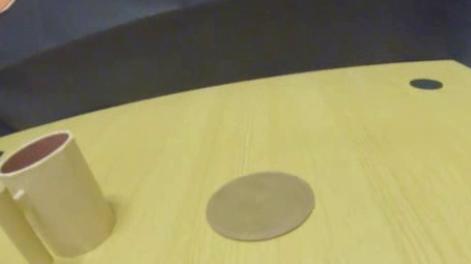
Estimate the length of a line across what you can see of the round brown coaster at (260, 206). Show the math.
True size ≈ 9.2 cm
Opposite edges: (207, 217), (313, 196)
Size in the image = √((313 − 207)² + (217 − 196)²) = 108 px
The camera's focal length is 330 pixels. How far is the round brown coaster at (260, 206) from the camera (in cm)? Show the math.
Depth = focal length × true size ÷ size in the image = 330 × 9.2 ÷ 108 = 28.1 cm
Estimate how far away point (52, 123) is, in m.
0.67
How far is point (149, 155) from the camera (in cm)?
40.9
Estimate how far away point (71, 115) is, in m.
0.66
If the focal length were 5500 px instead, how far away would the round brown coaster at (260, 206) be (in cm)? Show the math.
Depth = focal length × true size ÷ size in the image = 5500 × 9.2 ÷ 108 = 468.5 cm
